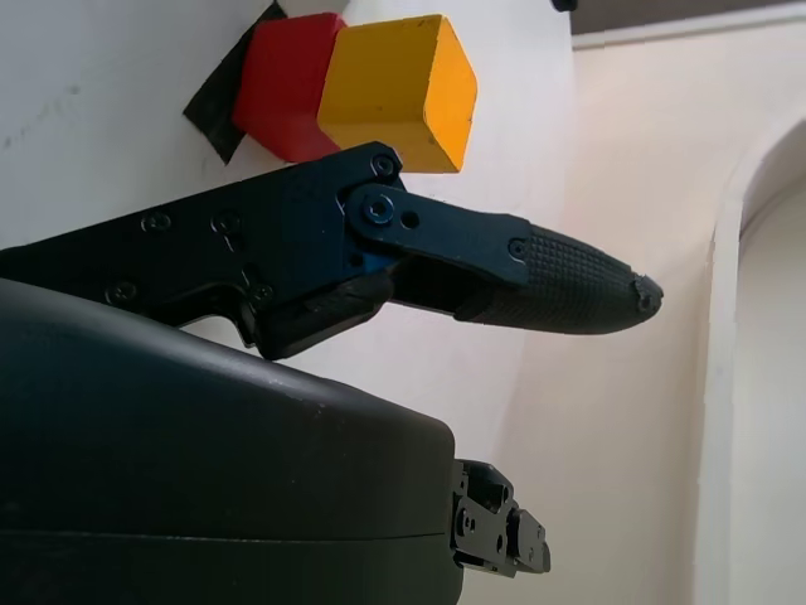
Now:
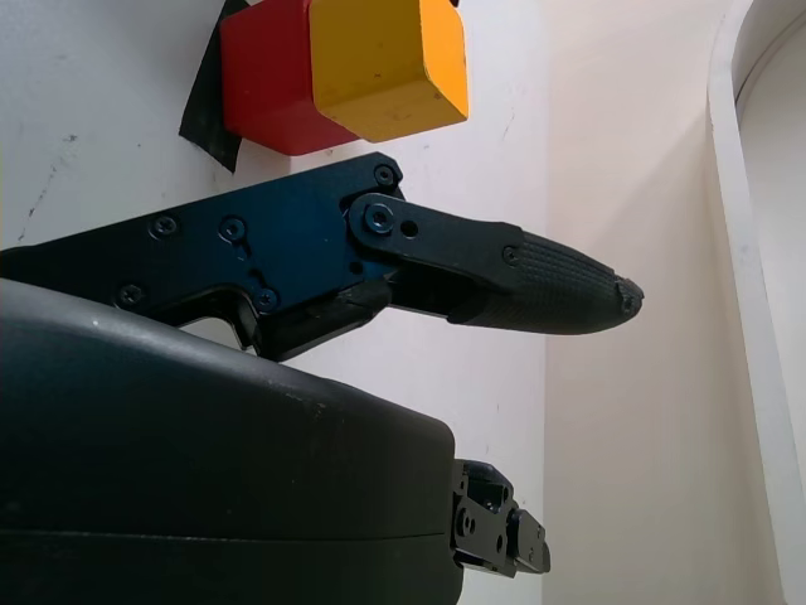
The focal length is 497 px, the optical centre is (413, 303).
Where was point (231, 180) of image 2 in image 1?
[223, 170]
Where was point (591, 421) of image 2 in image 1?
[532, 505]
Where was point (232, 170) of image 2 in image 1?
[226, 161]
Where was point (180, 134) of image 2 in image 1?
[184, 113]
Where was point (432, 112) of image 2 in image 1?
[426, 156]
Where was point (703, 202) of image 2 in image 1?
[691, 318]
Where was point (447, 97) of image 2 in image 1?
[441, 145]
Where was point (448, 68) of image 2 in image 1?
[450, 122]
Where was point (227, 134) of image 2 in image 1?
[231, 126]
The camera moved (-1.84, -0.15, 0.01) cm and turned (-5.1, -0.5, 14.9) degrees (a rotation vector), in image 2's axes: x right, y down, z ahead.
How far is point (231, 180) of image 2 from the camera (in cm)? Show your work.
Same point in image 1: (223, 170)
Lens distortion: small
With the camera's turn undone = (223, 170) rotated by (5.1, 0.5, -14.9) degrees = (189, 177)
Parallax in x = 189 - 231 = -42 px
Pixels from centre = 189 - 413 = -224 px
Depth = (focal length * move right - pixels from centre * move ahead) / parallax = (497 * (-1.84) - (-224) * 0.01) / (-42) = (-914.48 - (-2.24)) / (-42) = -912.24 / (-42) = 21.7 cm
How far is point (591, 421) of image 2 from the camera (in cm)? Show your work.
Same point in image 1: (532, 505)
Lens distortion: small
With the camera's turn undone = (532, 505) rotated by (5.1, 0.5, -14.9) degrees = (574, 420)
Parallax in x = 574 - 591 = -17 px
Pixels from centre = 574 - 413 = 161 px
Depth = (focal length * move right - pixels from centre * move ahead) / parallax = (497 * (-1.84) - 161 * 0.01) / (-17) = (-914.48 - 1.61) / (-17) = -916.09 / (-17) = 53.9 cm
